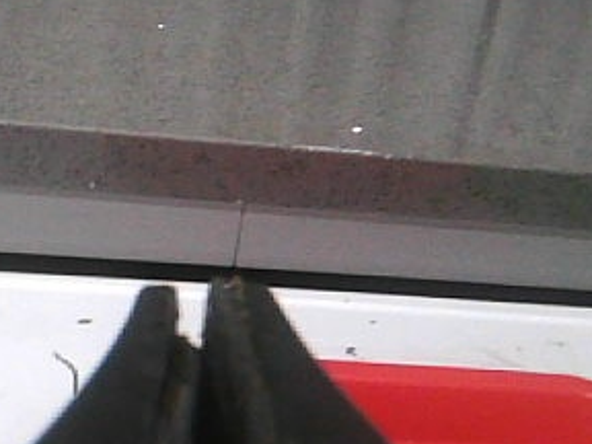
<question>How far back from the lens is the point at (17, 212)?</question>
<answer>~56.9 centimetres.</answer>
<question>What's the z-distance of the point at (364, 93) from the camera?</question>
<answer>~66.7 centimetres.</answer>
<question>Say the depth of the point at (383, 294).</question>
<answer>~63.7 centimetres.</answer>
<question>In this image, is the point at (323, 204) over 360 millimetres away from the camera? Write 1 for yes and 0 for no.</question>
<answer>1</answer>
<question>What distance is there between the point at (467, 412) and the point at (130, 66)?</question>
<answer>~29.7 centimetres.</answer>
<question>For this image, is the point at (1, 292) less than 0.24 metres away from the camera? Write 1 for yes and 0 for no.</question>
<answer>0</answer>
